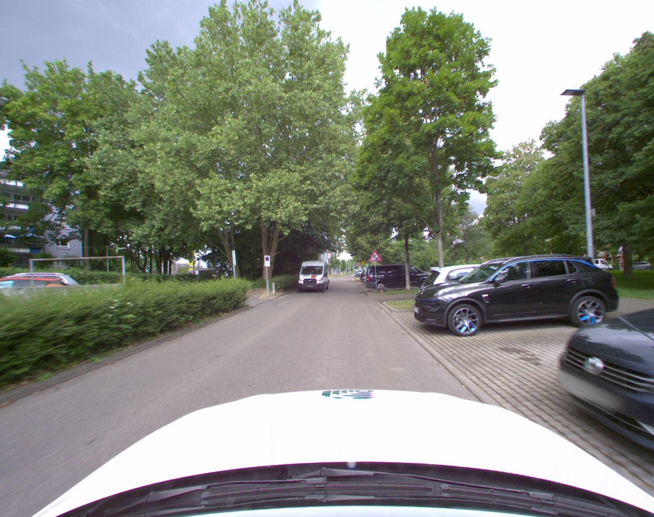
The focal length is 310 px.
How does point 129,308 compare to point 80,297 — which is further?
point 129,308

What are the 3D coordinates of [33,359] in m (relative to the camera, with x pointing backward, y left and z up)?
(-4.39, 3.92, -1.35)

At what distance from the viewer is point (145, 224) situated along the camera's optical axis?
95.2ft

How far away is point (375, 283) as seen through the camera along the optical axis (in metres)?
22.2

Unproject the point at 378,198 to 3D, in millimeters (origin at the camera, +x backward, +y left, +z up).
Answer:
(-12562, -2100, 2351)

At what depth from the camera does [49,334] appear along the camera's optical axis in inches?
181

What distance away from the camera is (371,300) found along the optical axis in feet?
53.8

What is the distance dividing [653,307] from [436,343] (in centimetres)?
351

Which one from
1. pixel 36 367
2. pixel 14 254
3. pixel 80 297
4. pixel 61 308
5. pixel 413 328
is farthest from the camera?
pixel 14 254

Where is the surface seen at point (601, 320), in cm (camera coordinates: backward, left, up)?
(-306, -282, -63)

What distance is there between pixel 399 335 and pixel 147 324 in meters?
5.59

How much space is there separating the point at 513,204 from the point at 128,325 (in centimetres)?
3986

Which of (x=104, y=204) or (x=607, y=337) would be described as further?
(x=104, y=204)

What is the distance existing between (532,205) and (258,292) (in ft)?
85.4

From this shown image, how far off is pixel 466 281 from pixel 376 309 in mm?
5401

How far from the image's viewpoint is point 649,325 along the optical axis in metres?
2.62

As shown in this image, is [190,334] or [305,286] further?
[305,286]

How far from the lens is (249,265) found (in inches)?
1233

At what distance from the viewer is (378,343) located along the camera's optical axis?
652 centimetres

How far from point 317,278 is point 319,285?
1.83 ft

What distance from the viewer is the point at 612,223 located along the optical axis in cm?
1324

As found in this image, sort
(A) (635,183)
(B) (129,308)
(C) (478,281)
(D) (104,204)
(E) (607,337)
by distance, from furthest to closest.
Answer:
1. (D) (104,204)
2. (A) (635,183)
3. (C) (478,281)
4. (B) (129,308)
5. (E) (607,337)

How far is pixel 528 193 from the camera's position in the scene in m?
30.1
